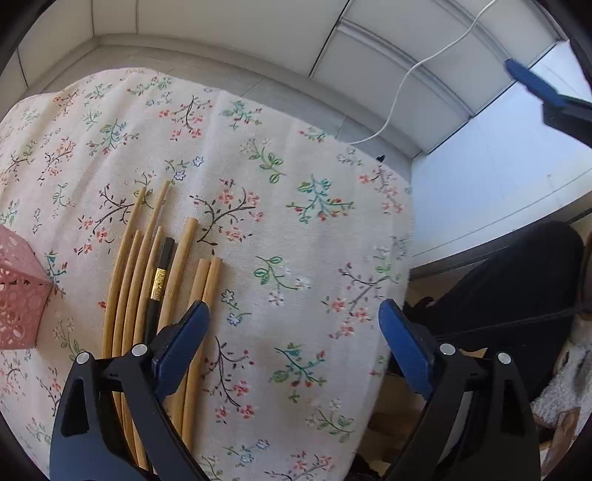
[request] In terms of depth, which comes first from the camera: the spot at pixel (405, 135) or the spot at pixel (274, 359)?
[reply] the spot at pixel (274, 359)
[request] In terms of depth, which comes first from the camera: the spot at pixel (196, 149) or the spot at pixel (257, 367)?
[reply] the spot at pixel (257, 367)
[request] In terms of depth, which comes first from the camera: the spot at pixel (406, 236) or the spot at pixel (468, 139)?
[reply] the spot at pixel (406, 236)
